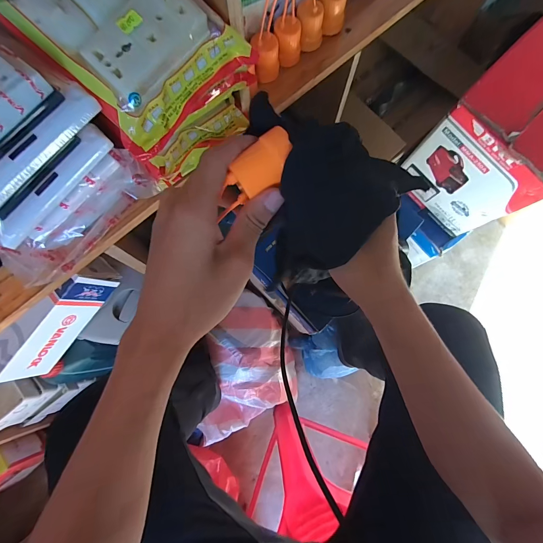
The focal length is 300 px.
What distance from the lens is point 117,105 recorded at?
249 millimetres

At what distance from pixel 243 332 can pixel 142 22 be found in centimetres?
61.2

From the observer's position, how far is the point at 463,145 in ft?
1.878

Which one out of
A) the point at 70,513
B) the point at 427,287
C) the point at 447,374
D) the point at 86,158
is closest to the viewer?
the point at 70,513

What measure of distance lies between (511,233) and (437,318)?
38.95 inches

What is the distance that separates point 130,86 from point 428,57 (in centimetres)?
89.2

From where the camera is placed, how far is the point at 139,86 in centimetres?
24.8

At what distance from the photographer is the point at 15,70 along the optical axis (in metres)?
0.216

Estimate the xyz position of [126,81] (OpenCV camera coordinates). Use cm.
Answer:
(-12.0, -15.7, 24.4)

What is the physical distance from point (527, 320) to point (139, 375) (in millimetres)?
1361

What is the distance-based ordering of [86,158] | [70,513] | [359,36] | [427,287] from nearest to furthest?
[70,513], [86,158], [359,36], [427,287]

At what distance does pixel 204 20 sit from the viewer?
0.858 ft

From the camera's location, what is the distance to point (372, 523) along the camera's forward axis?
1.347 ft

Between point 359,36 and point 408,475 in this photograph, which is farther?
point 359,36

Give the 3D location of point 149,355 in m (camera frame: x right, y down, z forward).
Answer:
(-0.080, 0.055, 0.194)

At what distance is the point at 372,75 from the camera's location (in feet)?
2.754

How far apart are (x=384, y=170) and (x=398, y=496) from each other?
44.7 cm

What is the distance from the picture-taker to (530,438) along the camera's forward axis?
1017 mm

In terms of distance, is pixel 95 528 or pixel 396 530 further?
pixel 396 530

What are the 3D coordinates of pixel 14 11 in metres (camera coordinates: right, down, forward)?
(-0.209, -0.212, 0.241)

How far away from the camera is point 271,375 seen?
2.500ft

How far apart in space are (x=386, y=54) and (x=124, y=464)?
3.389 feet

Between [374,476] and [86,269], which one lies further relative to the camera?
[86,269]
